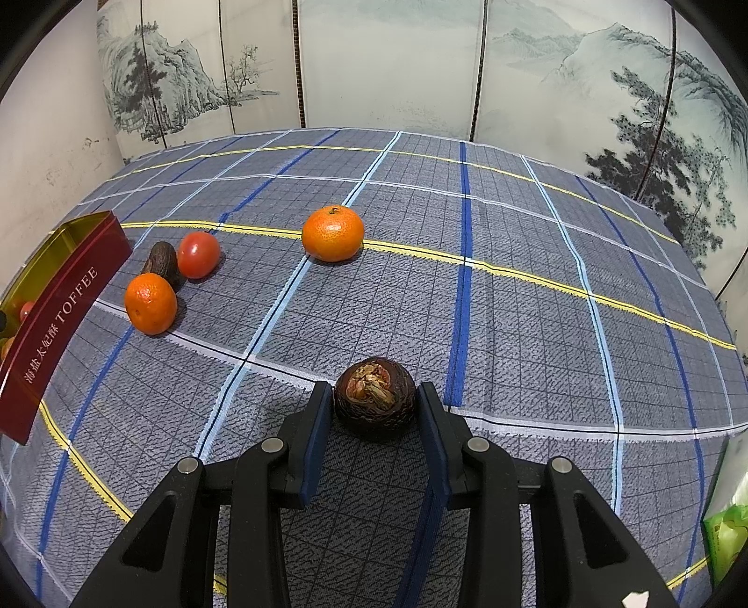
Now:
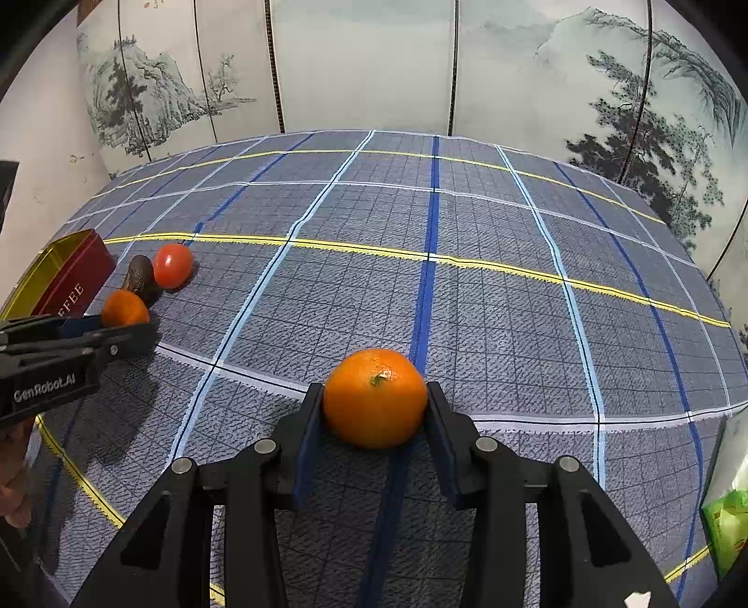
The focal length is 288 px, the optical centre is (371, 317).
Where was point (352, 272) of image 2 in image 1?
[390, 272]
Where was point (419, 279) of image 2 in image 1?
[456, 283]
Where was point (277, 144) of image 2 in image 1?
[302, 138]
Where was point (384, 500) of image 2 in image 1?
[424, 503]
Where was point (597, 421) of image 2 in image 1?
[617, 431]
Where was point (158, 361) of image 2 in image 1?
[181, 354]
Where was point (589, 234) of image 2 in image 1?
[611, 251]
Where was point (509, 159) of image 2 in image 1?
[534, 170]
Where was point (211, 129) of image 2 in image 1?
[230, 120]
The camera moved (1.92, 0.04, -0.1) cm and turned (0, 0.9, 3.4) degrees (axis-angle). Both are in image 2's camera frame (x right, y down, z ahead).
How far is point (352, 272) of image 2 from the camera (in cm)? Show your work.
Same point in image 1: (390, 272)
Lens distortion: small
With the camera's turn undone = (390, 272) rotated by (0, -0.9, -3.4) degrees = (383, 271)
Shift in x = 383 - 352 = 31 px
Pixels from centre = 383 - 371 = 12 px
Depth = (focal length · move right - pixels from centre · move ahead) / shift = (288 · 1.92 - 12 · (-0.1)) / 31 = (552.96 - (-1.2)) / 31 = 554.16 / 31 = 17.9 cm
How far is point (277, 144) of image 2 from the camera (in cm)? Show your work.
Same point in image 1: (302, 138)
Lens distortion: too large to triangulate
Depth ≈ 39.4 cm
